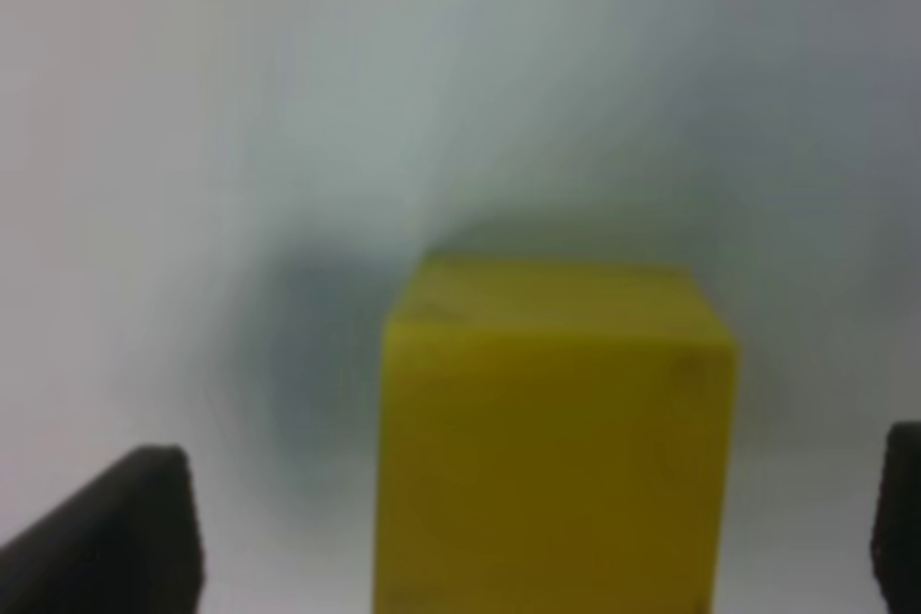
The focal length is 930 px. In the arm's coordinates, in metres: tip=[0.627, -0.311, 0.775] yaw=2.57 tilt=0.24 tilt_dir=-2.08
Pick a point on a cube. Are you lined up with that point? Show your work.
Cube: at (554, 437)
Spot straight below the gripper: (526, 488)
Gap right in the picture ≈ 0.003 m
Gap up in the picture ≈ 0.009 m
Picture right, in the arm's axes = (cos(yaw), sin(yaw)) = (cos(2.57), sin(2.57)) = (-0.841, 0.541)
Picture up, in the arm's axes = (-sin(yaw), cos(yaw)) = (-0.541, -0.841)
Move = gap right × picture right + gap up × picture up = 0.003 × (-0.841, 0.541) + 0.009 × (-0.541, -0.841) = (-0.007, -0.006) m
New position = tip + move = (0.627, -0.311) + (-0.007, -0.006) = (0.620, -0.317) m
Length of the move = √((-0.007)² + (-0.006)²) = 0.009 m
Lined up (within 0.02 m)? 0.009 < 0.02, so yes
